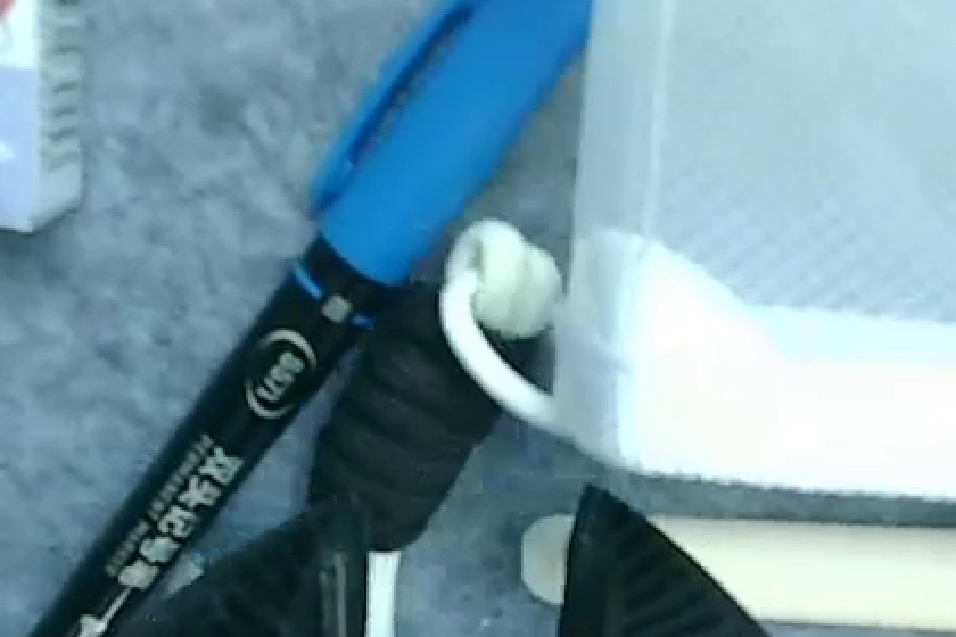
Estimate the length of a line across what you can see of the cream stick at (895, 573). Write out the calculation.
Physical size ≈ 1.2 cm
Edges: (892, 626), (898, 529)
Size in pixels = √((898 − 892)² + (626 − 529)²) = 97 px
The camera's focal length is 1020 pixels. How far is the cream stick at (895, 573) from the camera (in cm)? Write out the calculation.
Distance from the camera = focal length × physical size / size in pixels = 1020 × 1.2 / 97 = 12.6 cm
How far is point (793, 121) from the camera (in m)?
0.113
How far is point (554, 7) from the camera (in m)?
0.104
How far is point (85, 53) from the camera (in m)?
0.116
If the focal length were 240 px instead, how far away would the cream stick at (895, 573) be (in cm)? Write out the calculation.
Distance from the camera = focal length × physical size / size in pixels = 240 × 1.2 / 97 = 3.0 cm
